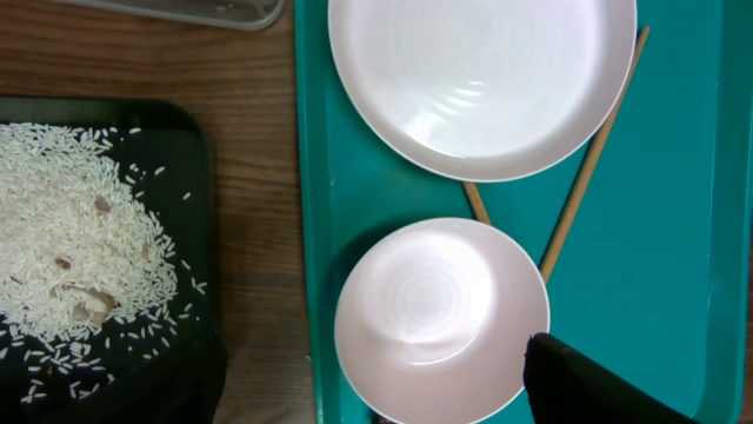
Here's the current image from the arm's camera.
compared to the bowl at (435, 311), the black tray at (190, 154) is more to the left in this shot.
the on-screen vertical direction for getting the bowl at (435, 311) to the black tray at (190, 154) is up
